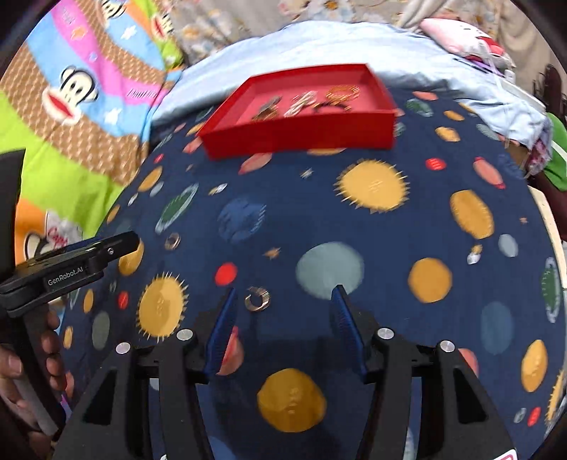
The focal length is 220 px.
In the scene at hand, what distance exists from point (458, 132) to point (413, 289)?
263 mm

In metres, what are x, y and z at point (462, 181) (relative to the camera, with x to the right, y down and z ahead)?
(0.192, -0.061, 0.174)

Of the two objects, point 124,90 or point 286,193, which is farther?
point 124,90

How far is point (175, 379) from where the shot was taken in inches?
2.04

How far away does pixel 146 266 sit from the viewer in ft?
0.69

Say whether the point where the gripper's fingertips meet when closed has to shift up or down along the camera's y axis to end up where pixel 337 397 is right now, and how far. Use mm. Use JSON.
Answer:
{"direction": "down", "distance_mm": 68}

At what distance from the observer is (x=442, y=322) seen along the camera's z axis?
0.389 ft

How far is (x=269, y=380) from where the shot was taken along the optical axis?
0.13 m

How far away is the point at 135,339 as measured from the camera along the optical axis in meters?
0.17

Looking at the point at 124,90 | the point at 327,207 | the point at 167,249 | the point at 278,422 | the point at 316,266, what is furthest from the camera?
the point at 124,90

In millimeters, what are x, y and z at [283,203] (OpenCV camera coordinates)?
(-1, -34, 210)

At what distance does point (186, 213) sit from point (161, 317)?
122mm

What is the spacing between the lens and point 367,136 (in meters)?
0.21

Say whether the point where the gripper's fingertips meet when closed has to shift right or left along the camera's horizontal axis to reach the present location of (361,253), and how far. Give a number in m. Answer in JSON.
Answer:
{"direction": "right", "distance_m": 0.059}

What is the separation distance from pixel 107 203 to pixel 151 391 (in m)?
0.41

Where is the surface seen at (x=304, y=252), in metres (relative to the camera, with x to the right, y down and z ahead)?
(0.016, 0.011, 0.177)

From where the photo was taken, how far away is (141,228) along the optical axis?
249 millimetres

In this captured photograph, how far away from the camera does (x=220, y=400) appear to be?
0.414 feet

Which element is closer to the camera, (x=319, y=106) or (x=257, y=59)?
(x=319, y=106)

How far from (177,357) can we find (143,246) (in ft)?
0.72

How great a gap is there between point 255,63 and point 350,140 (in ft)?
1.61

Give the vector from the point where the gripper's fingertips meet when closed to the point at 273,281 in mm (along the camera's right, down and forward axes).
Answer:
(-10, -2, 41)

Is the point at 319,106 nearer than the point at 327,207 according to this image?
No

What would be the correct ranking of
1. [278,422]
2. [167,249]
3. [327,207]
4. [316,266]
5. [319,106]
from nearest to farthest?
[278,422]
[316,266]
[327,207]
[167,249]
[319,106]

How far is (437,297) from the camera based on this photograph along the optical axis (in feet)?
0.42

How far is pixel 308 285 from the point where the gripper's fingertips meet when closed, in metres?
0.04

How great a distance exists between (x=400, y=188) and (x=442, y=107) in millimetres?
263
